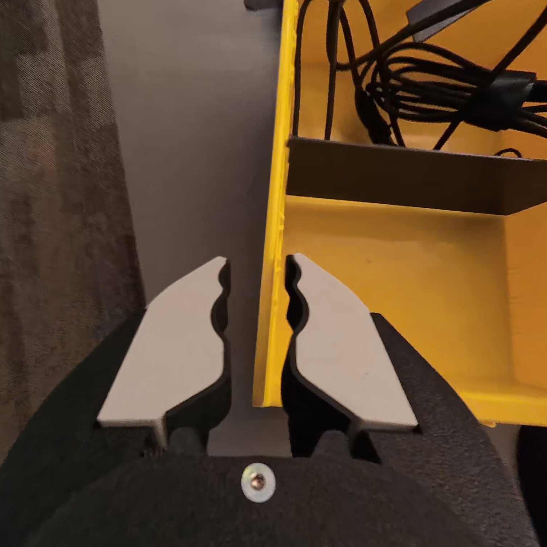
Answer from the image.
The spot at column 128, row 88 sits 25.2 cm from the camera.
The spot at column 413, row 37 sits 20.0 cm from the camera.
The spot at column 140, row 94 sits 25.2 cm from the camera.
